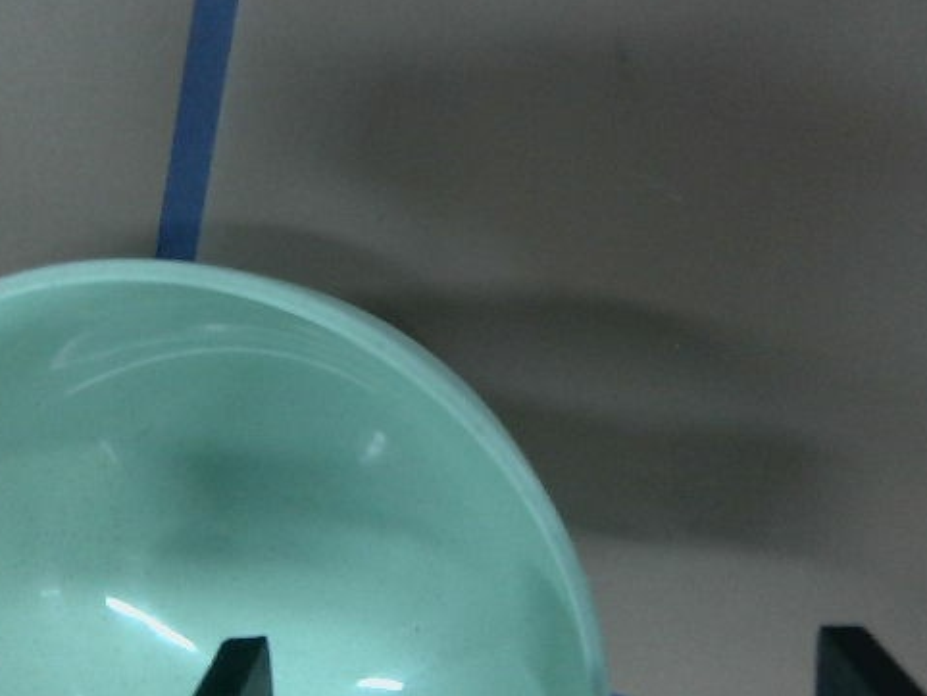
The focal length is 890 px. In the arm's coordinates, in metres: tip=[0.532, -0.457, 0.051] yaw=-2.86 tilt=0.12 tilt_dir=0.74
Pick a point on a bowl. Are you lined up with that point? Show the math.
Bowl: pixel (124, 464)
Going straight down, the gripper lands at: (540, 616)
Gap right in the picture ~ -0.094 m
Gap up in the picture ~ 0.022 m
Picture right, in the arm's axes = (cos(yaw), sin(yaw)) = (cos(-2.86), sin(-2.86)) = (-0.961, -0.278)
Picture up, in the arm's axes = (-sin(yaw), cos(yaw)) = (0.278, -0.961)
Move = gap right * picture right + gap up * picture up = -0.094 * (-0.961, -0.278) + 0.022 * (0.278, -0.961) = (0.096, 0.005) m
New position = tip + move = (0.532, -0.457) + (0.096, 0.005) = (0.628, -0.452) m
Distance to move = sqrt(0.096**2 + 0.005**2) = 0.096 m
Lined up (within 0.02 m)? 0.096 >= 0.02, so no
